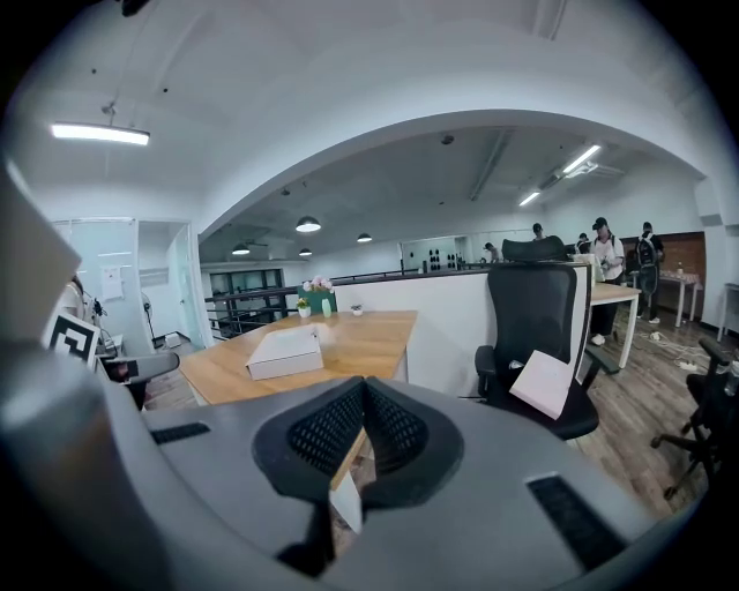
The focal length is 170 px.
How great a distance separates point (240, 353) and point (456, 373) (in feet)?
4.284

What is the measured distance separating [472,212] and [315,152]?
5500 millimetres

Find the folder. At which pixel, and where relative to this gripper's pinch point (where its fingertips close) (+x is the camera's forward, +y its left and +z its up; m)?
(283, 351), offset (0.435, 0.278, -0.150)

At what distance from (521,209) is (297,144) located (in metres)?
6.540

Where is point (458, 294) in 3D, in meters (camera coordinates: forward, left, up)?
(1.002, -0.559, -0.021)

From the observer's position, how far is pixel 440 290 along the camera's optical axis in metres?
1.039

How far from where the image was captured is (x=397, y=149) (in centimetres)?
285.6

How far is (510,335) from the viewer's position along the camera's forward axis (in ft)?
2.614

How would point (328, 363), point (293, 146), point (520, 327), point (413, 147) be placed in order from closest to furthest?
point (328, 363)
point (520, 327)
point (293, 146)
point (413, 147)

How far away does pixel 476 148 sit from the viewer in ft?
8.840

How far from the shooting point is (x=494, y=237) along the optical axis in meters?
4.826

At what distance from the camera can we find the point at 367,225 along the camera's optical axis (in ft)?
19.794

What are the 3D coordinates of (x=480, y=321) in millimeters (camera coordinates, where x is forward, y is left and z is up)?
(976, -708, -188)

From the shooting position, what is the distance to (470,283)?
3.172ft

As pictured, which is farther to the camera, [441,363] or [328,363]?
[441,363]

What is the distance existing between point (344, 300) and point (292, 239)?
5.754 metres

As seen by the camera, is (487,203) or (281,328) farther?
(487,203)

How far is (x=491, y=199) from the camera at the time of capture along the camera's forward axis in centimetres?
462.3
